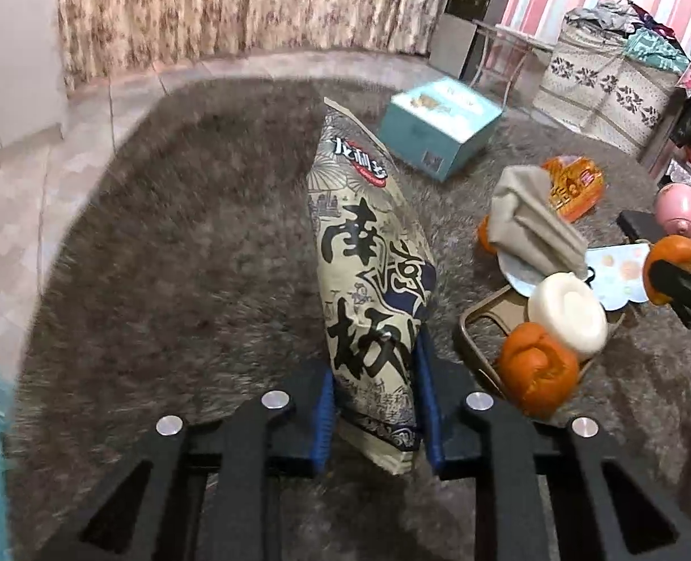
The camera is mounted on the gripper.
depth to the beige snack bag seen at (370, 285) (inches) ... 3.8
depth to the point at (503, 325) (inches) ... 7.5
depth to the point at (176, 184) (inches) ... 8.3
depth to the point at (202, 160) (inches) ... 9.0
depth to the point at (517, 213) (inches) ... 7.8
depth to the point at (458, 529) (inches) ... 4.6
